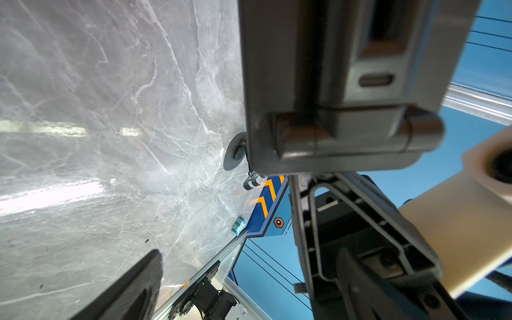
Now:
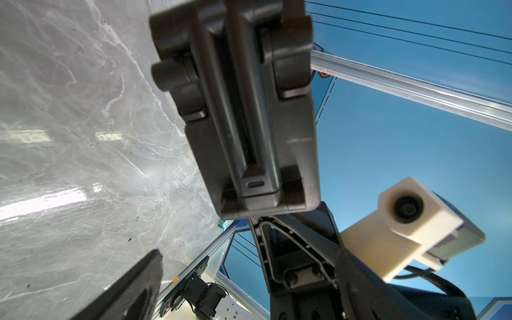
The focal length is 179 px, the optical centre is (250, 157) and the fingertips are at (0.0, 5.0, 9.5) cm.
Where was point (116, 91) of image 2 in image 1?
[147, 77]
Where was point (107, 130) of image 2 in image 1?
[135, 119]
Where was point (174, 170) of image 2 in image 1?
[196, 168]
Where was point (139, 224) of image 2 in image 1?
[158, 224]
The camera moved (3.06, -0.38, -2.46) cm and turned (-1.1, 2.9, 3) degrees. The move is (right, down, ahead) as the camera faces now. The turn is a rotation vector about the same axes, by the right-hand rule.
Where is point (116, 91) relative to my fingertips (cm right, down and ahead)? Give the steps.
In image 1: (147, 77)
Lens distortion: small
Corrected for the turn = (147, 77) rotated by (1.1, -2.9, -3) degrees = (129, 76)
Parallax in y = 76 - 91 = -15 px
Pixels from centre = 76 - 157 = -81 px
Depth = (focal length * move down - pixels from centre * move ahead) / parallax = (179 * (-0.38) - (-81) * (-2.46)) / (-15) = (-68.02 - 199.26) / (-15) = -267.28 / (-15) = 17.8 cm
Right of the camera: about -13.3 cm
Down from the camera: about -6.1 cm
From the fingertips = (right, down, depth) - fingertips = (-13.3, -6.1, 17.8) - (0.0, 5.0, 9.5) = (-13.3, -11.1, 8.3) cm
Would closing now pinch that exact spot? no
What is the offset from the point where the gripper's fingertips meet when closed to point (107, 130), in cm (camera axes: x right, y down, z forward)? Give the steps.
In image 1: (135, 119)
Lens distortion: small
Corrected for the turn = (135, 119) rotated by (1.1, -2.9, -3) degrees = (119, 121)
Parallax in x = 119 - 107 = 12 px
Pixels from centre = 119 - 250 = -131 px
Depth = (focal length * move right - pixels from centre * move ahead) / parallax = (179 * 3.06 - (-131) * (-2.46)) / 12 = (547.74 - 322.26) / 12 = 225.48 / 12 = 18.8 cm
Right of the camera: about -14.9 cm
Down from the camera: about -2.7 cm
From the fingertips = (right, down, depth) - fingertips = (-14.9, -2.7, 18.8) - (0.0, 5.0, 9.5) = (-14.9, -7.7, 9.3) cm
Would closing now pinch that exact spot? no
